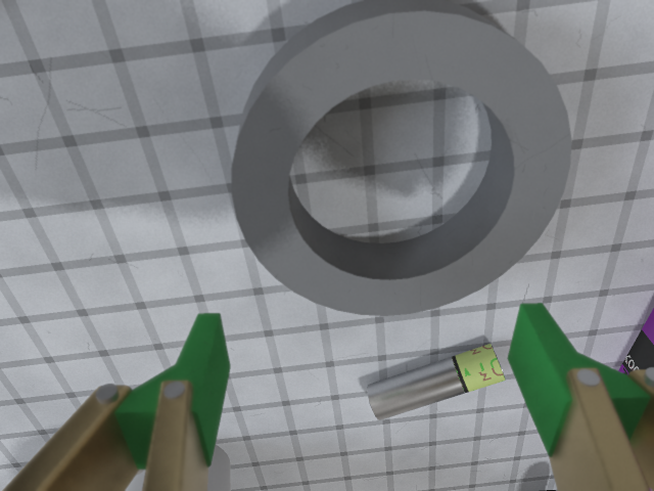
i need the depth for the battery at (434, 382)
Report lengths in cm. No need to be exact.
It's roughly 25 cm from the lens.

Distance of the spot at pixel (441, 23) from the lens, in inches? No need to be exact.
The camera is 6 in from the spot at pixel (441, 23).

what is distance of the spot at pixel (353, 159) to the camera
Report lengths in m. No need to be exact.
The spot at pixel (353, 159) sits about 0.19 m away.

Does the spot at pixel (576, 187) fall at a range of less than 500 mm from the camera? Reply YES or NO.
YES.

